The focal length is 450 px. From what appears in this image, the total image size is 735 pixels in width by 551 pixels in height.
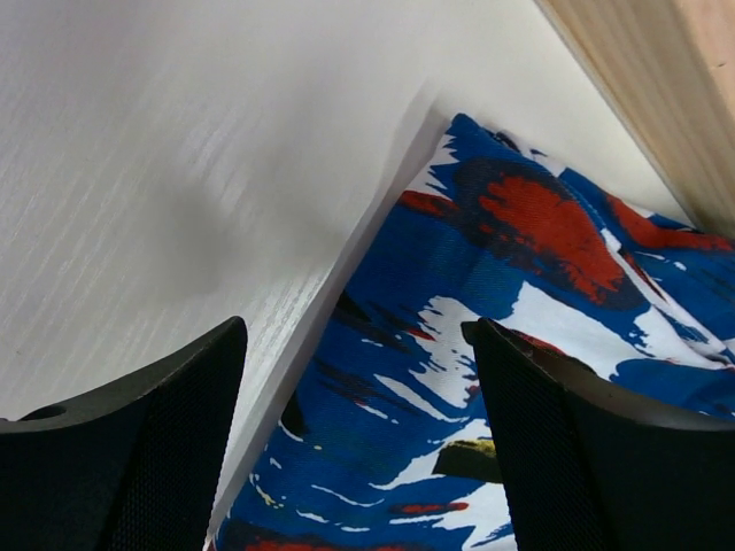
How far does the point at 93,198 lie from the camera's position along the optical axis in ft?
0.450

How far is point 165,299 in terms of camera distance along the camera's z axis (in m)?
0.154

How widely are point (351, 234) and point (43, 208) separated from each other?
0.331ft

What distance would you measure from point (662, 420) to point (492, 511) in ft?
0.623

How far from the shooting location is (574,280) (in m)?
0.190

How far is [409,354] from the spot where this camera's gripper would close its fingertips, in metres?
0.033

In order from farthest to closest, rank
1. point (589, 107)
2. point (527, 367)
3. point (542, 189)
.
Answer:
1. point (589, 107)
2. point (542, 189)
3. point (527, 367)

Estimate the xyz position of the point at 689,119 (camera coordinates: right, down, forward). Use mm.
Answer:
(142, -70, 197)

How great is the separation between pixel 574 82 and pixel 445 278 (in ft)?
0.393

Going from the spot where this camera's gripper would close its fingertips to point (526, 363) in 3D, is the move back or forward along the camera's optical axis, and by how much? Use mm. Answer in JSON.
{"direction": "back", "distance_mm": 44}

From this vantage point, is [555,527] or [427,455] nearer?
[555,527]

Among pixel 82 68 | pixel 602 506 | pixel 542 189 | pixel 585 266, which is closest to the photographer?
pixel 602 506

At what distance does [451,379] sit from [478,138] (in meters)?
0.091

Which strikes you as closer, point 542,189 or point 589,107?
point 542,189

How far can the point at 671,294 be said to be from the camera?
0.782 ft

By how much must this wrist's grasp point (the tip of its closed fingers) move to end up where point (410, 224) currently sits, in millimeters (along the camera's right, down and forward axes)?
(19, -38, 20)

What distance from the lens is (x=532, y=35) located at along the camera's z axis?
189 mm

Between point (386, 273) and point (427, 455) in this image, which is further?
point (427, 455)

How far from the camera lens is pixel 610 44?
184 mm

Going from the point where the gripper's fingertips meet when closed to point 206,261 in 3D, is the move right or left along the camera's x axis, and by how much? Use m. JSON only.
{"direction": "left", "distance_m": 0.053}

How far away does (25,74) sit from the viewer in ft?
0.401

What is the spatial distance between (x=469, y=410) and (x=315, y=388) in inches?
2.75

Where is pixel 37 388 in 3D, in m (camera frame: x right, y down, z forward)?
(-0.108, 0.036, 0.146)

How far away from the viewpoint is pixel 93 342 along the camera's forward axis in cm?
14.9

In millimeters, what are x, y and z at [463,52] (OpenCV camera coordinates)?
(37, -89, 177)

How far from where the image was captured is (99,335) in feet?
0.489
